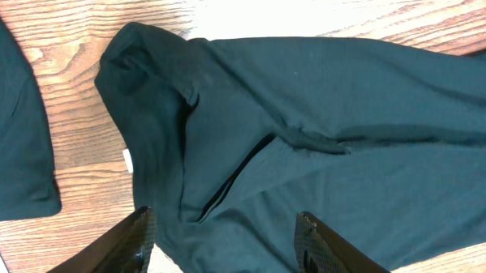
the black garment at (277,127) approach-axis distance ahead of gripper: 188 mm
the black garment at (277,127) L/R of the fingertips: right
